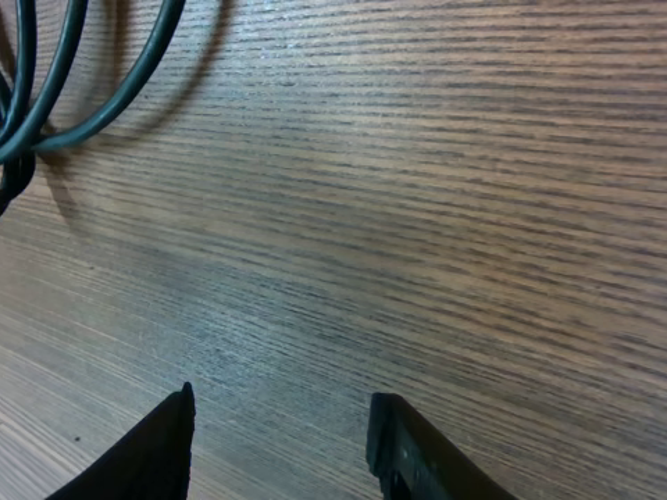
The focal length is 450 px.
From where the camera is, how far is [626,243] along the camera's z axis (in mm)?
98

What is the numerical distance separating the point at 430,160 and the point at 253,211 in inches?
2.14

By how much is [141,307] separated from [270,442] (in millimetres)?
70

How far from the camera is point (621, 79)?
9.2cm

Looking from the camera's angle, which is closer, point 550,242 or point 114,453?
point 114,453

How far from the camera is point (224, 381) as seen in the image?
158 mm

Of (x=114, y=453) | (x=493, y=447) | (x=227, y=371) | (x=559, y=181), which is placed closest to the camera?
(x=114, y=453)

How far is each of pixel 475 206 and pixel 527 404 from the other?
0.05m

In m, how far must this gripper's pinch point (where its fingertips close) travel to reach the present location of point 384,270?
0.05

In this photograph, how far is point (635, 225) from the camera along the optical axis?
97 millimetres

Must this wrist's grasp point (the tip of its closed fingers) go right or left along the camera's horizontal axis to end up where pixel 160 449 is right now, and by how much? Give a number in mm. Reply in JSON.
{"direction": "left", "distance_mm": 17}

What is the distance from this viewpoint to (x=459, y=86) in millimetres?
104

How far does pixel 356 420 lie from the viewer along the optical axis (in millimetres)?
137

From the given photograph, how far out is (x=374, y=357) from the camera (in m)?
0.13

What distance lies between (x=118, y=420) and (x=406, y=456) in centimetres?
16.8

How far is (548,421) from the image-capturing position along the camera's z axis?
0.371ft

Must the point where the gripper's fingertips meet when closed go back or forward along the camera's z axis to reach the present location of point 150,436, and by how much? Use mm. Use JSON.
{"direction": "back", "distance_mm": 26}

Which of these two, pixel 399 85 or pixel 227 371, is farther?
pixel 227 371

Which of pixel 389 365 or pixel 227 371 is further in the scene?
pixel 227 371

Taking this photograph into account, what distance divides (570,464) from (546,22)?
0.10 meters

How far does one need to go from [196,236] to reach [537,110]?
0.343ft

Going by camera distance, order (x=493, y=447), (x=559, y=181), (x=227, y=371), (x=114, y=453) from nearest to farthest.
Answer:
(x=114, y=453), (x=559, y=181), (x=493, y=447), (x=227, y=371)

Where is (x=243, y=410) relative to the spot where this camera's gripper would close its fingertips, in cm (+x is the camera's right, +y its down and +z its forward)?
(-2.2, 2.2, 6.3)

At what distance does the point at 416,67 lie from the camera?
0.11 meters

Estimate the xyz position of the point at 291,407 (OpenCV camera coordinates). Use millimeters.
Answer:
(-14, 52, 147)

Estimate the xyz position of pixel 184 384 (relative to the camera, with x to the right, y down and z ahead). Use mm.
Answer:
(-58, 52, 168)

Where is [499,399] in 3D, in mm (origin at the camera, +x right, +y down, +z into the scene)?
(41, 37, 117)
